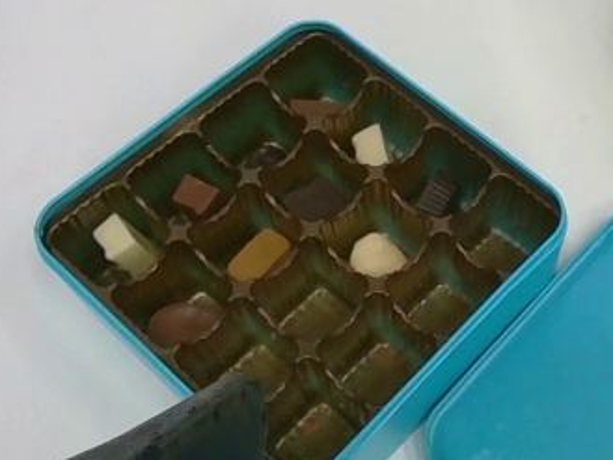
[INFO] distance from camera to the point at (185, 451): 11.6 centimeters
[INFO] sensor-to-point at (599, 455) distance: 35.7 centimeters
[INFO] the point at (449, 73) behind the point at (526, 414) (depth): 11.0 centimeters
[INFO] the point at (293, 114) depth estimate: 43.3 centimeters
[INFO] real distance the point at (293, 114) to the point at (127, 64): 13.2 centimeters
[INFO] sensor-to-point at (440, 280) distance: 40.0 centimeters
